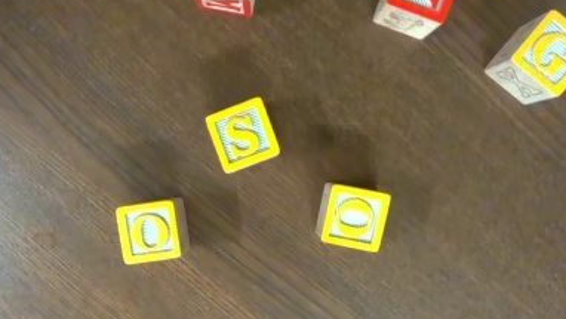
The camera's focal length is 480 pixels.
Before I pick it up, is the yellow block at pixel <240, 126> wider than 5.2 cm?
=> No.
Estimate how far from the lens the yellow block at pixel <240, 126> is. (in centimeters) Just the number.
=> 24.2
